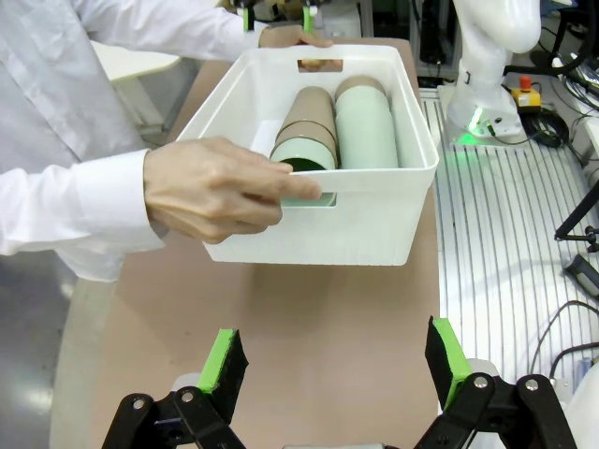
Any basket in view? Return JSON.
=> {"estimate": true}
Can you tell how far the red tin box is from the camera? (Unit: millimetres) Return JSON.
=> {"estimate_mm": null}
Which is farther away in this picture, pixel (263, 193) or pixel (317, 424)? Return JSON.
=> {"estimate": "pixel (317, 424)"}
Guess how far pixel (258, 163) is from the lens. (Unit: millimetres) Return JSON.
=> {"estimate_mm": 252}
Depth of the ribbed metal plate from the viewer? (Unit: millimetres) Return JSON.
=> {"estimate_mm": 662}
